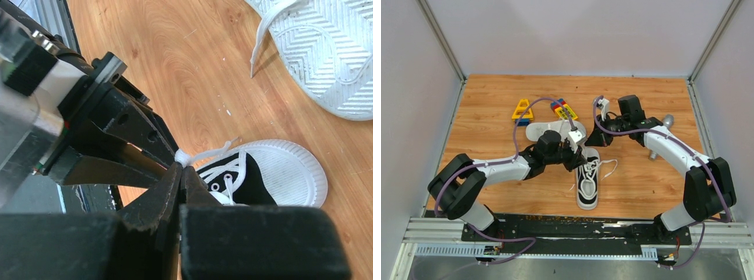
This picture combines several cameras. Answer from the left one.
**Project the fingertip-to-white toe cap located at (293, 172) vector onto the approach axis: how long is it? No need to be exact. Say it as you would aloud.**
thirty-eight millimetres

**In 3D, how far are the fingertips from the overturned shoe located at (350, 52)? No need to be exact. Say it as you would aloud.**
one hundred sixty-six millimetres

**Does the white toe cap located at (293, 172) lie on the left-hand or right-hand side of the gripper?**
right

